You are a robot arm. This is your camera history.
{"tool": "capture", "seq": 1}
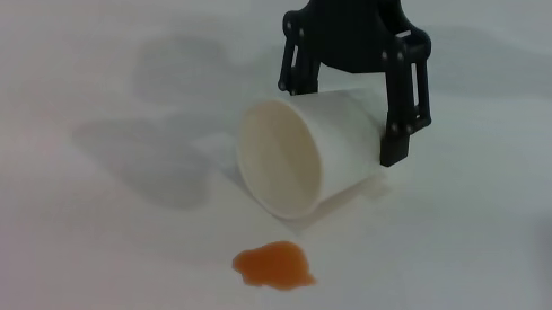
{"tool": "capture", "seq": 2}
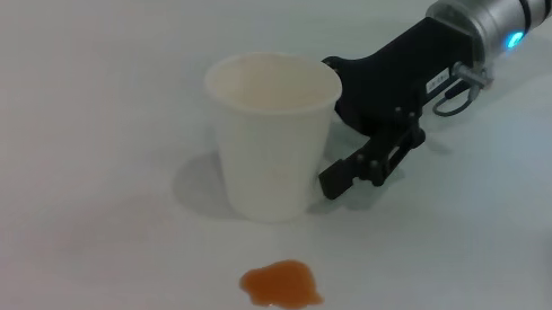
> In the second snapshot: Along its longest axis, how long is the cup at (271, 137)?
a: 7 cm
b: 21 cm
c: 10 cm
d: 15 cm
c: 10 cm
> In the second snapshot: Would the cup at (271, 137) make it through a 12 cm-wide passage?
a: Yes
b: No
a: Yes
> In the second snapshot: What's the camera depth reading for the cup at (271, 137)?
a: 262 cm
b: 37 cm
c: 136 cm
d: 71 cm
b: 37 cm
